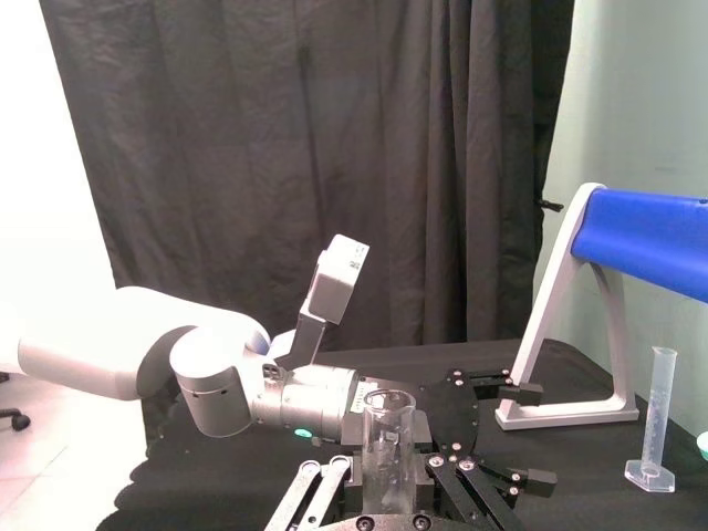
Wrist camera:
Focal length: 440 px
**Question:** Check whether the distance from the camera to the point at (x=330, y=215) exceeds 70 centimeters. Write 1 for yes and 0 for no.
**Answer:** 1

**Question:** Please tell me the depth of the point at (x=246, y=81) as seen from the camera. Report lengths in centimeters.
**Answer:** 110.7 centimeters

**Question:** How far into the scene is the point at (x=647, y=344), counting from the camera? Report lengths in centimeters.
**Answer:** 92.5 centimeters

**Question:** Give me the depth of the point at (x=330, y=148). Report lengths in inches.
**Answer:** 44.6 inches

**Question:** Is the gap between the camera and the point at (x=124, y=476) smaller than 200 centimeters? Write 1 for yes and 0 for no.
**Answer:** 1

